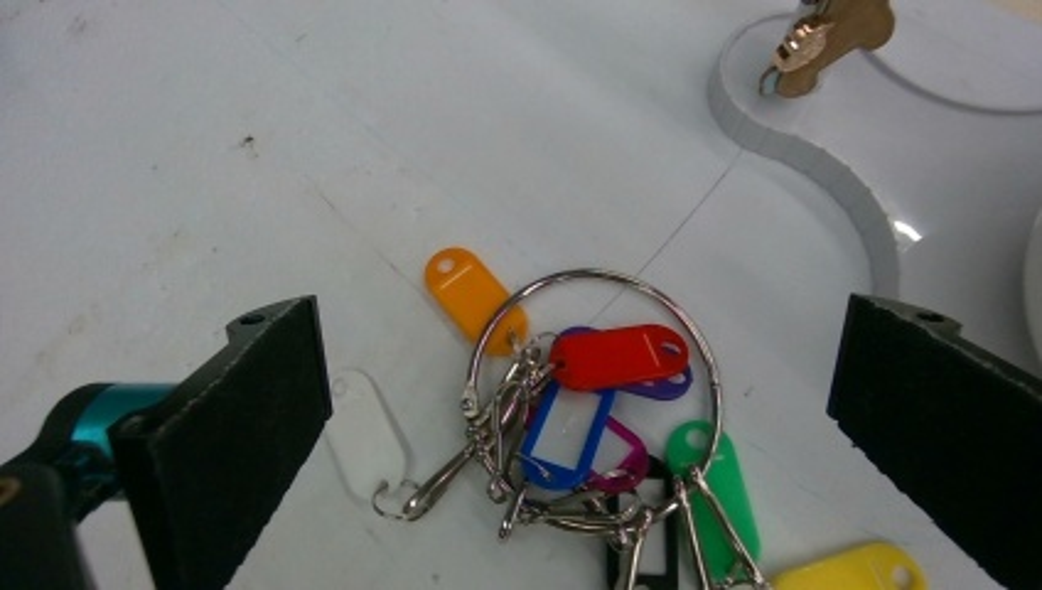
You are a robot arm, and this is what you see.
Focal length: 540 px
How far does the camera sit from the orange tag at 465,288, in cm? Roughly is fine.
20 cm
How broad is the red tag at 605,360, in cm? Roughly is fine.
2 cm
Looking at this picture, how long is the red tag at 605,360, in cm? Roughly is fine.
5 cm
